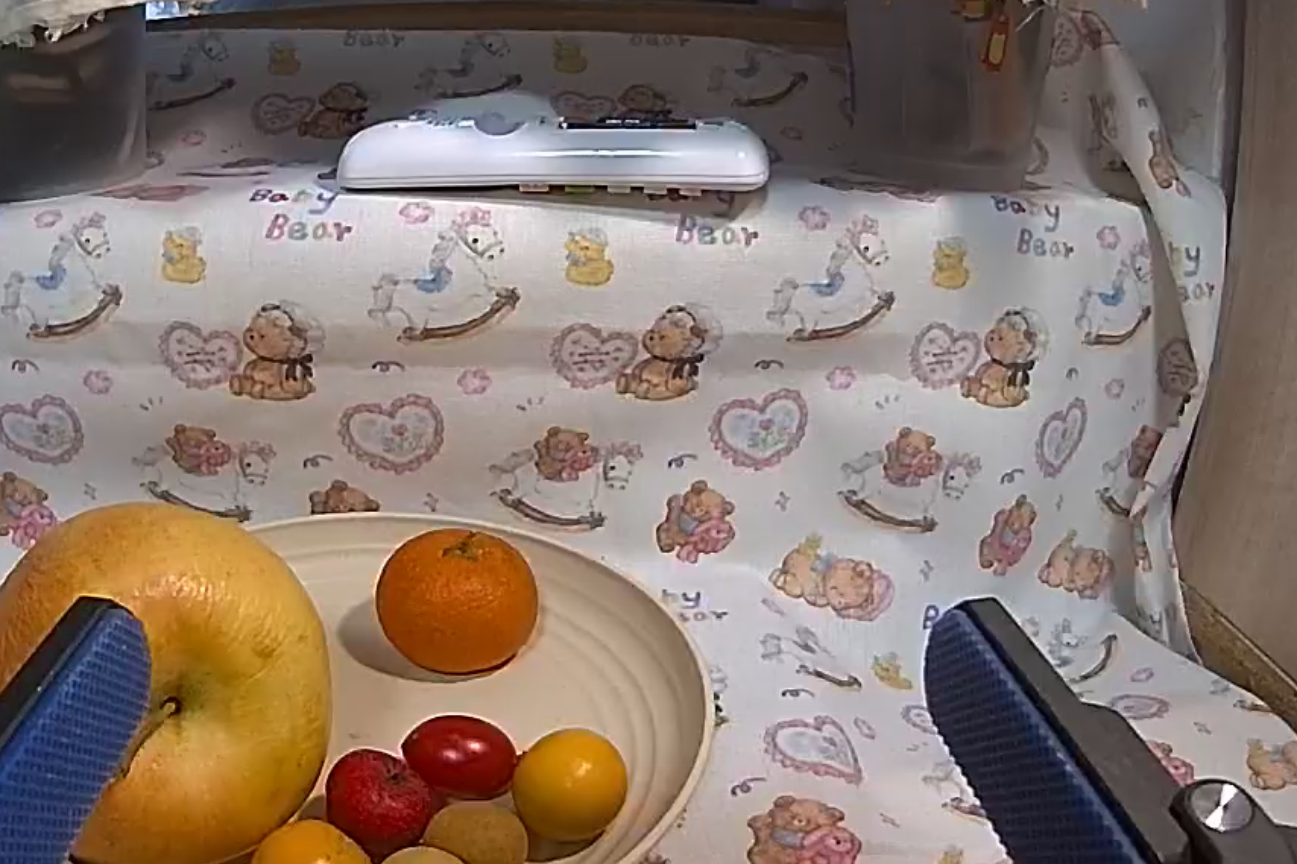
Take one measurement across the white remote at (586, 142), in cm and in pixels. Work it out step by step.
True size ≈ 13.5 cm
Opposite edges: (348, 140), (763, 144)
Size in pixels = √((763 − 348)² + (144 − 140)²) = 415 px
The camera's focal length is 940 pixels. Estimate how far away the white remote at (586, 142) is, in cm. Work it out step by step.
Depth = focal length × true size / size in pixels = 940 × 13.5 / 415 = 30.6 cm
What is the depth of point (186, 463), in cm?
32.1
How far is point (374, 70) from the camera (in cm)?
40.7
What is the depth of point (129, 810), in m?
0.16
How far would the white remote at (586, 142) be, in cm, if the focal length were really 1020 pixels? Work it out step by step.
Depth = focal length × true size / size in pixels = 1020 × 13.5 / 415 = 33.2 cm
